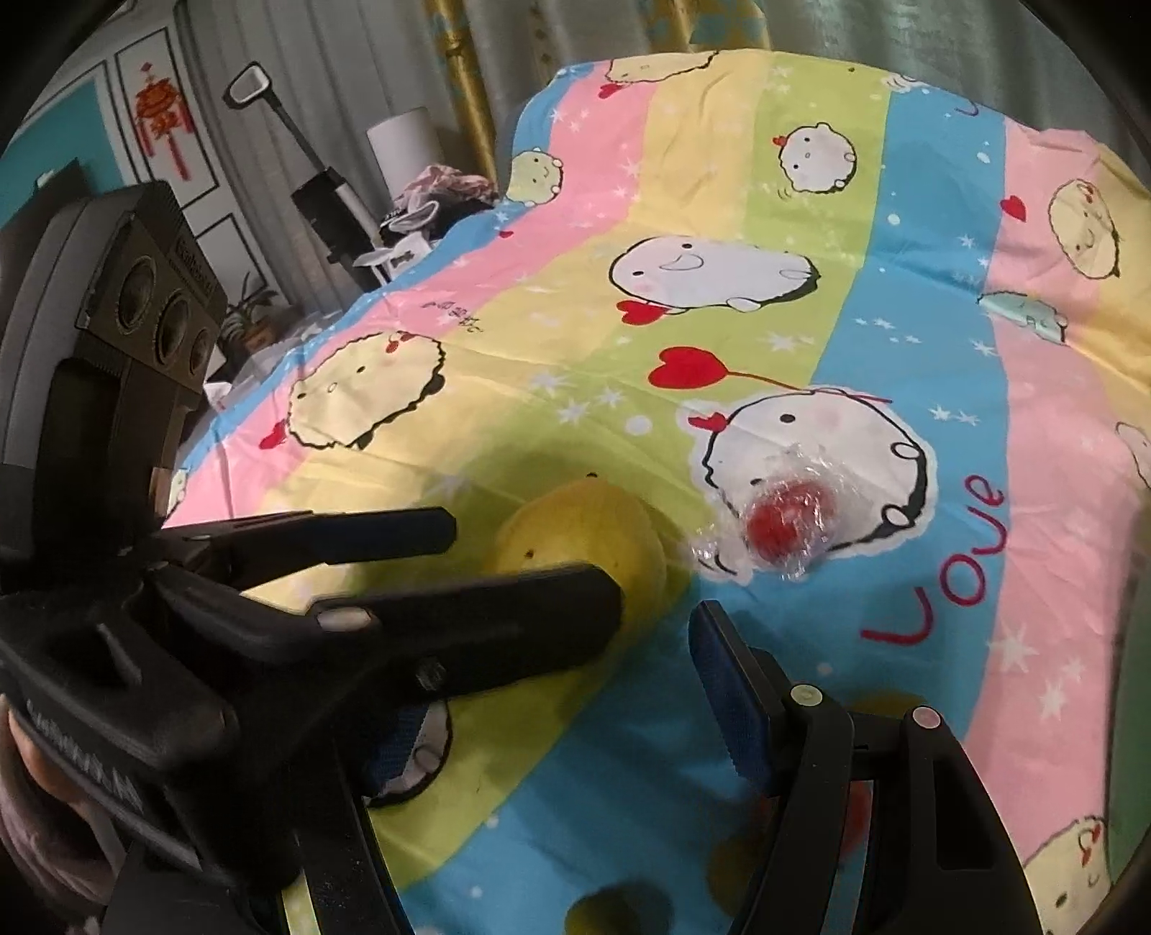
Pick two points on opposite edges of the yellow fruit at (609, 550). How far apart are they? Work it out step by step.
Physical span ≈ 4.5 cm
Edges: (516, 512), (667, 575)
Span in the image = √((667 - 516)² + (575 - 512)²) = 164 px
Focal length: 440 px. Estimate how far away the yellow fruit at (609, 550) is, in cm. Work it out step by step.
Depth = focal length · physical span / span in the image = 440 · 4.5 / 164 = 12.1 cm
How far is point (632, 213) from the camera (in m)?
0.402
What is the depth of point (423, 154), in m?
0.794
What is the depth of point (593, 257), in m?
0.354
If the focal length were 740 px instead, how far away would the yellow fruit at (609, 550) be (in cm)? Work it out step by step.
Depth = focal length · physical span / span in the image = 740 · 4.5 / 164 = 20.3 cm
